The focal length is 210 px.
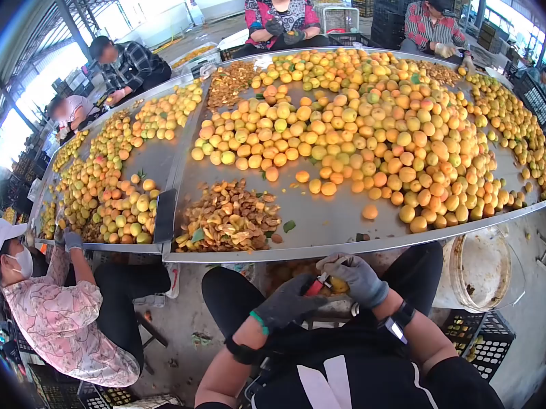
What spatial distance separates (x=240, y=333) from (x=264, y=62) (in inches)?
46.90

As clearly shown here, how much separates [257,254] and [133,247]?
40.6 cm

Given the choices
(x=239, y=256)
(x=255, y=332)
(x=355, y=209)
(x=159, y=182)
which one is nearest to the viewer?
(x=255, y=332)

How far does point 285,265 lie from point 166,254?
0.380 m

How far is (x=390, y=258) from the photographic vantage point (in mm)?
804

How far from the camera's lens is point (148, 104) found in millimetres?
854

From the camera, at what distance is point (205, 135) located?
0.680m

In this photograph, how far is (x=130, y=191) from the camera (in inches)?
26.15

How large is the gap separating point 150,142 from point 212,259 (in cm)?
66.8

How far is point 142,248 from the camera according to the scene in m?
0.533

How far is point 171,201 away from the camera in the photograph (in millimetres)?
568

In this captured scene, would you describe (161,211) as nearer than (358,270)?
No

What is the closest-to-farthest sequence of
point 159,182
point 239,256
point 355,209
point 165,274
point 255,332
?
point 255,332, point 239,256, point 355,209, point 159,182, point 165,274

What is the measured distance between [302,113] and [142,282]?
889 millimetres

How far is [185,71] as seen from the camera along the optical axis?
136.9 centimetres

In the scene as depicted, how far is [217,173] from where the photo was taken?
0.673m

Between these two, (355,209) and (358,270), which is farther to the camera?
(355,209)

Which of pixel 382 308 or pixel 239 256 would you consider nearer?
pixel 382 308

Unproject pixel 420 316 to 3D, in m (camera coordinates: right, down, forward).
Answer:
(0.267, 0.208, 0.273)

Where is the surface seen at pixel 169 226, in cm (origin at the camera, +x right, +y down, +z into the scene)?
(-29.3, 6.3, 53.8)

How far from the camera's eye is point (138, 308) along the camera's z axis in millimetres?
833

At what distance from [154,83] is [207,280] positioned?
131.6 cm

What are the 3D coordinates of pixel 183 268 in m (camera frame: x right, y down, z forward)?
(-0.451, 0.321, 0.951)
